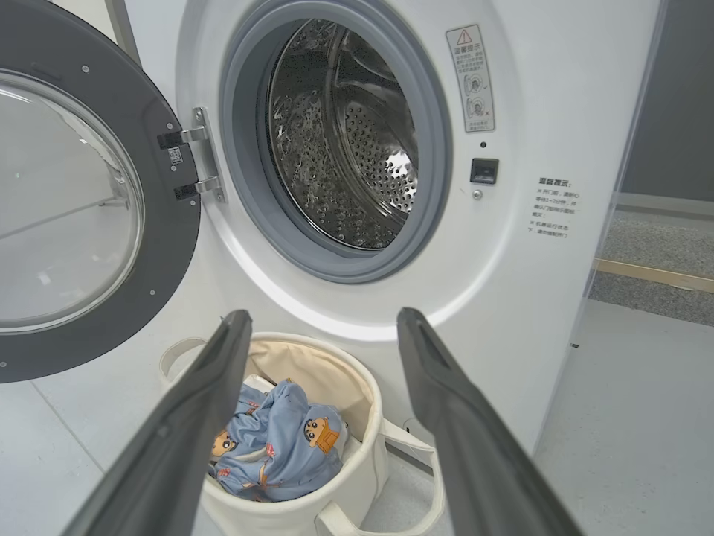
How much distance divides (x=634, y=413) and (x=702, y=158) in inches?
29.82

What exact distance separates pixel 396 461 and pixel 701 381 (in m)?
0.64

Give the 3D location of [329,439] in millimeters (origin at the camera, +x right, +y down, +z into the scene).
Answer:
(-36, 229, 473)

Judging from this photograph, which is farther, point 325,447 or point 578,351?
point 578,351

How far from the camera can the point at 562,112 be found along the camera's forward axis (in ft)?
0.95

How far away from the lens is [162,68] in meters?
0.51

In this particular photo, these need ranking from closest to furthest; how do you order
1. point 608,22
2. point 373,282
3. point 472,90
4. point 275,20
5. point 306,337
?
point 608,22 → point 472,90 → point 275,20 → point 373,282 → point 306,337

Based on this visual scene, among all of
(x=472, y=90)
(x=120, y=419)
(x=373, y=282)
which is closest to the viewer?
(x=472, y=90)

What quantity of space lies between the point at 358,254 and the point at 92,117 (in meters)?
0.38

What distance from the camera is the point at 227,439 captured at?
1.349 feet

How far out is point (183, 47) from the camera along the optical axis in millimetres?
482

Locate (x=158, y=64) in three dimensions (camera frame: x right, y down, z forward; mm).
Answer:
(-281, -288, 514)

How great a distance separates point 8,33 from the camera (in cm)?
36.8

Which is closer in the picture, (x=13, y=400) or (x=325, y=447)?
(x=325, y=447)

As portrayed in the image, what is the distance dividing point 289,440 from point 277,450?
0.03 metres

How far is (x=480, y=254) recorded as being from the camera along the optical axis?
0.39 m

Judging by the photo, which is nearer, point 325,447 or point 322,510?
point 322,510

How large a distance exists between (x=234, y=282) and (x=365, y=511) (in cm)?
43.6

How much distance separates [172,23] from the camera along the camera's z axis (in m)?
0.46

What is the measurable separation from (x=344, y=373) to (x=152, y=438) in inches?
20.16

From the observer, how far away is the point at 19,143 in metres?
0.40

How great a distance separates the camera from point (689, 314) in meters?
0.88

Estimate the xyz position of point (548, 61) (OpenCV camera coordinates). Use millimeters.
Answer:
(137, -148, 281)
